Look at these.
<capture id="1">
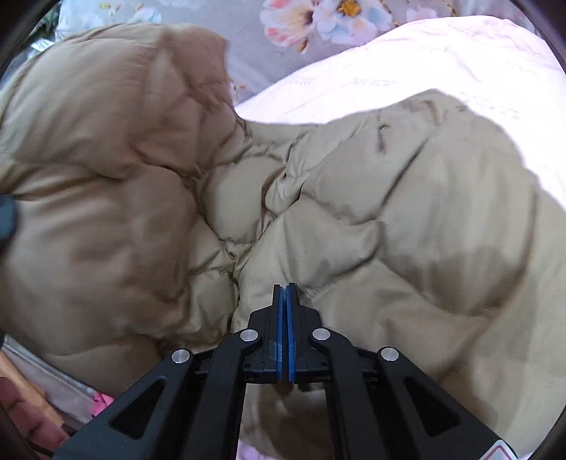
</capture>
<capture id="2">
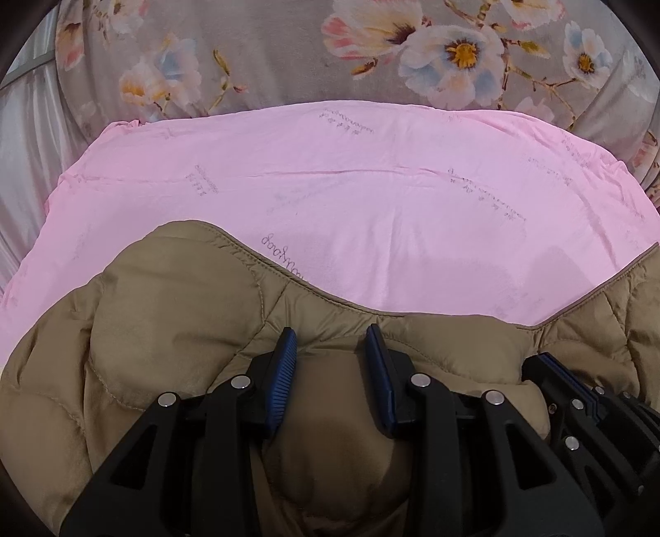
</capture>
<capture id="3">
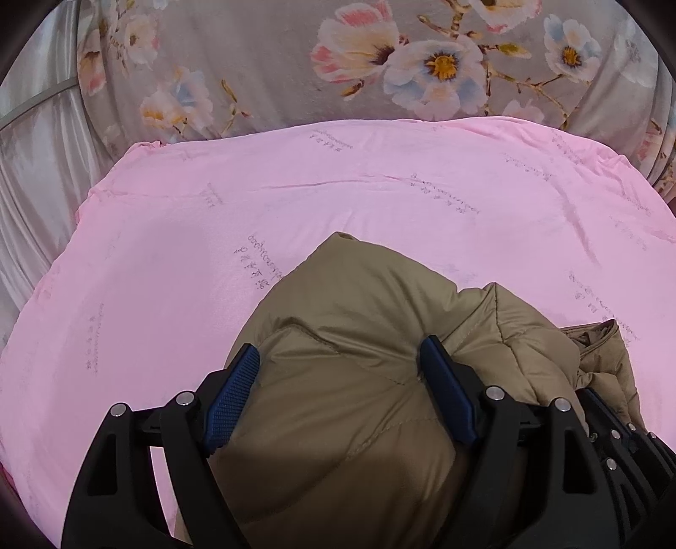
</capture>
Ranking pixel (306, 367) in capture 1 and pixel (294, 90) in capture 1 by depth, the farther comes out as pixel (294, 90) in capture 1.
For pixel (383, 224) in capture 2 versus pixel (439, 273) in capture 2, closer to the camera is pixel (439, 273) in capture 2.
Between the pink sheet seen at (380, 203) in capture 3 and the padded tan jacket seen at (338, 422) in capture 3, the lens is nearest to the padded tan jacket.
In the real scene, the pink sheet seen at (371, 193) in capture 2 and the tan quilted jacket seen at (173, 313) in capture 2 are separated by 21 cm, point to point.
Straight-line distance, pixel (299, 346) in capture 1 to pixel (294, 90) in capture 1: 58 cm.
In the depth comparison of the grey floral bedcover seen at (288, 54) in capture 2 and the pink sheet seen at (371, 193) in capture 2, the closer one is the pink sheet.
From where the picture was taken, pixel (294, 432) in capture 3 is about 9 cm away.
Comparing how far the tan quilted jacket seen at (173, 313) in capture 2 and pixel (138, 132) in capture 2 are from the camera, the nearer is the tan quilted jacket seen at (173, 313) in capture 2.
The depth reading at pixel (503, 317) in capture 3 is 11 cm.
